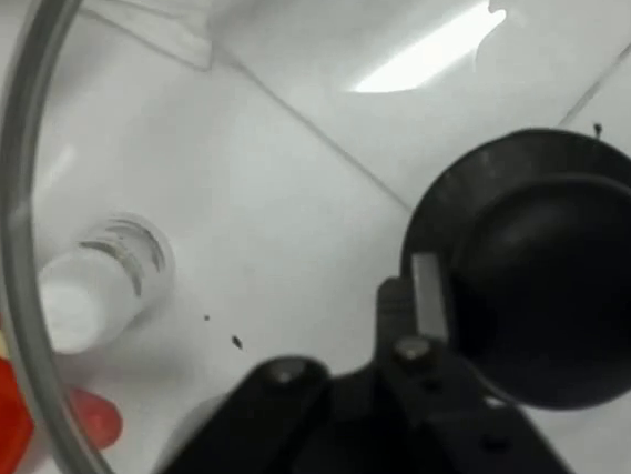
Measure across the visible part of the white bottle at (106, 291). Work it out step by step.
Actual size ≈ 3.6 cm
Endpoints: (72, 245), (131, 323)
Size in the image = √((131 − 72)² + (323 − 245)²) = 98 px
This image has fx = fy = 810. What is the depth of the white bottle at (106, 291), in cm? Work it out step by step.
Depth = focal length × actual size / size in the image = 810 × 3.6 / 98 = 29.8 cm
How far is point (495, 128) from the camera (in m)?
0.343
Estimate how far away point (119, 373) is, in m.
0.371
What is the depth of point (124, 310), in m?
0.302
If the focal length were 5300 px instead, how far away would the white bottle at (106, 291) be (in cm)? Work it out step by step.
Depth = focal length × actual size / size in the image = 5300 × 3.6 / 98 = 194.7 cm
